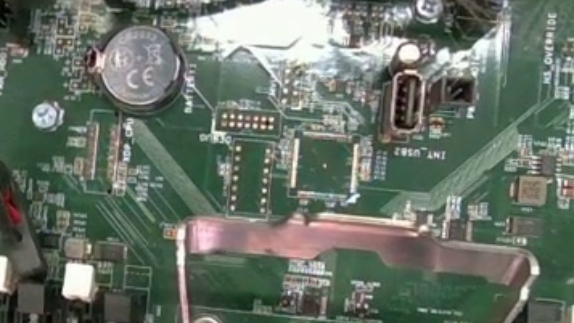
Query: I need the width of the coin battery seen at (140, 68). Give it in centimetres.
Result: 2.1 centimetres
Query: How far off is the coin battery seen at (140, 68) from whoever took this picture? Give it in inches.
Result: 6.0 inches
